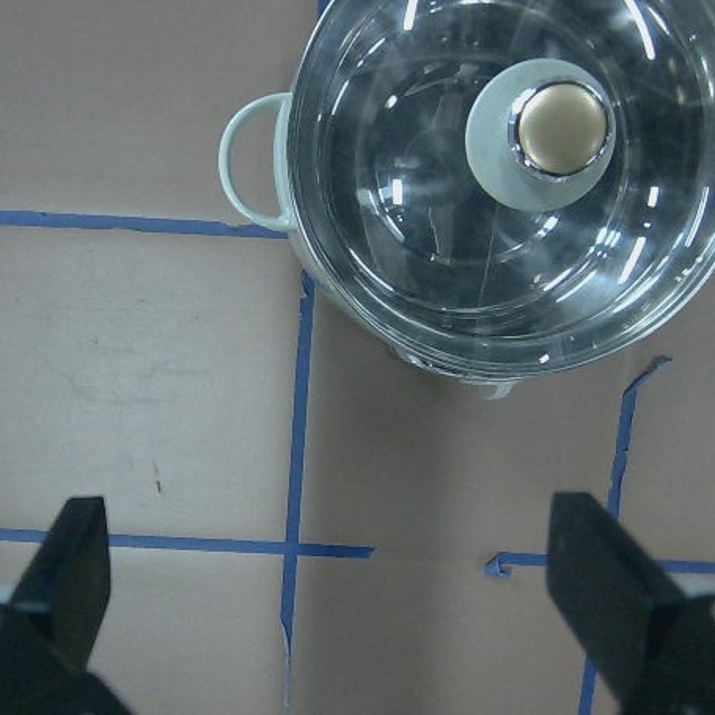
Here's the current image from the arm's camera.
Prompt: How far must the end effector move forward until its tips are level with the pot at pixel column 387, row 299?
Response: Approx. 25.6 cm.

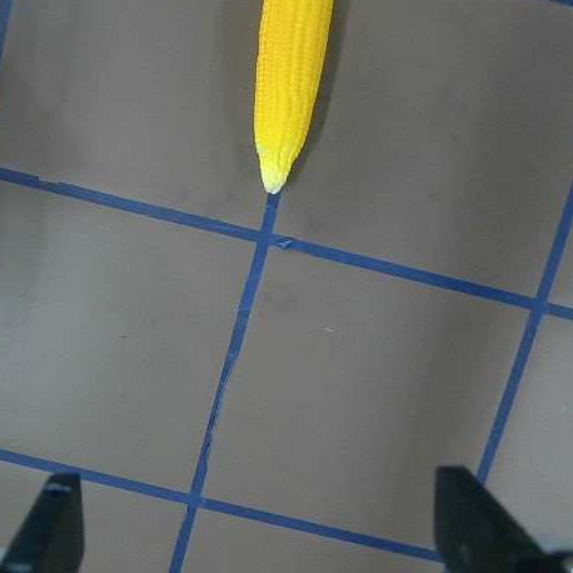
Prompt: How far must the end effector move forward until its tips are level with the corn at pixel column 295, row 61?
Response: Approx. 27.5 cm.

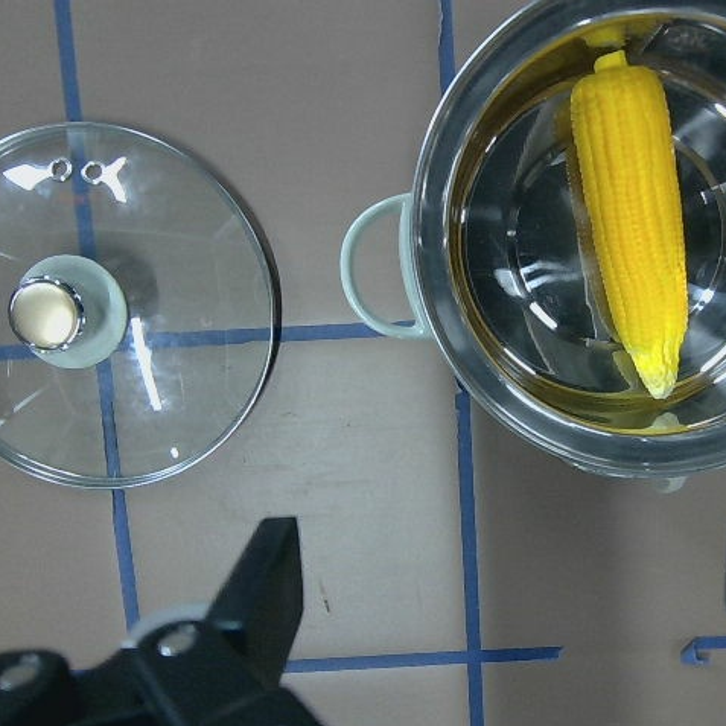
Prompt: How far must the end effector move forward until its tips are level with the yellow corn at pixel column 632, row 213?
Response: Approx. 23.3 cm.

